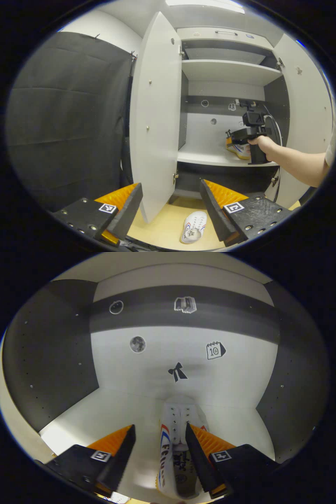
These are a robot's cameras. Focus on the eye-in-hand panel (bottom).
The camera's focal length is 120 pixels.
the surface at <202, 306> distance from lens: 6.9 inches
sensor-to-surface at <218, 332> distance: 7.6 inches
range the surface at <189, 372> to the surface at <218, 332>: 4.6 inches
closer to camera (the surface at <231, 395> vs the surface at <110, 382>): the surface at <231, 395>
nearest pick (the surface at <77, 363>, the surface at <105, 377>): the surface at <77, 363>
Distance (the surface at <77, 363>, the surface at <110, 382>): 4.8 inches
